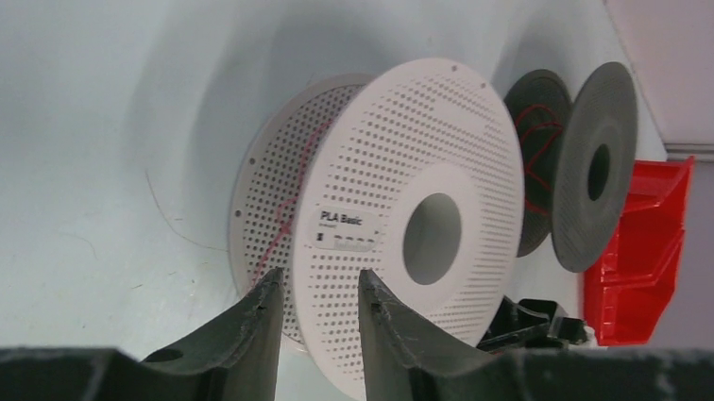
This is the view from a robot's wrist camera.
Prompt: If something moved straight from the lens to each object at the same pace, which trip, to the white perforated spool seen at (421, 139) or the grey spool seen at (599, 136), would be slower?
Response: the grey spool

Prompt: If the image were flipped so that left becomes right, which side of the grey spool seen at (599, 136) would the white perforated spool seen at (421, 139) be on, left or right?
Response: right

Prompt: Suppose a detector swapped the horizontal pixel positions of the grey spool seen at (599, 136) and the white perforated spool seen at (421, 139), with x growing rightward. Would the x-value it gives the grey spool seen at (599, 136) be too small or too large?
Response: too small

Prompt: If the gripper always grabs whichever remaining object is closest to the camera, would it grab the grey spool seen at (599, 136) earlier than the white perforated spool seen at (421, 139)?
Response: no

